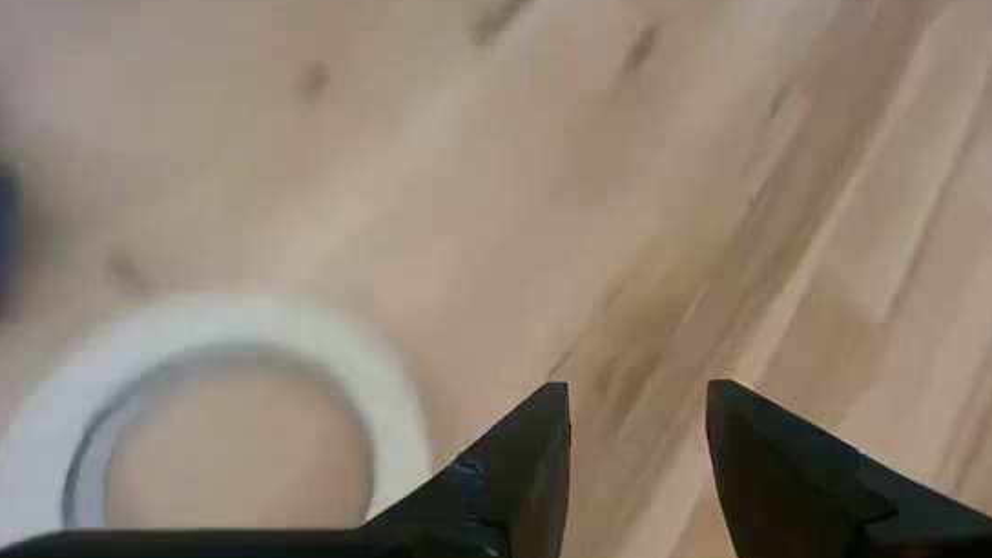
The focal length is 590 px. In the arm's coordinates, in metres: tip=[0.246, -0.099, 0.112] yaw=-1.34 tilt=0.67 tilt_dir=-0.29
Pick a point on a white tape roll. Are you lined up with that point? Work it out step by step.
White tape roll: pixel (77, 413)
Going straight down, the gripper lands at: (491, 426)
Error right in the image ≈ -0.130 m
Error up in the image ≈ 0.004 m
Image right, in the arm's axes = (cos(yaw), sin(yaw)) = (cos(-1.34), sin(-1.34)) = (0.229, -0.973)
Image up, in the arm's axes = (-sin(yaw), cos(yaw)) = (0.973, 0.229)
Move = error right × image right + error up × image up = -0.130 × (0.229, -0.973) + 0.004 × (0.973, 0.229) = (-0.026, 0.127) m
New position = tip + move = (0.246, -0.099) + (-0.026, 0.127) = (0.220, 0.028) m
Length of the move = √((-0.026)² + 0.127²) = 0.130 m
Lined up (within 0.02 m)? 0.130 ≥ 0.02, so no
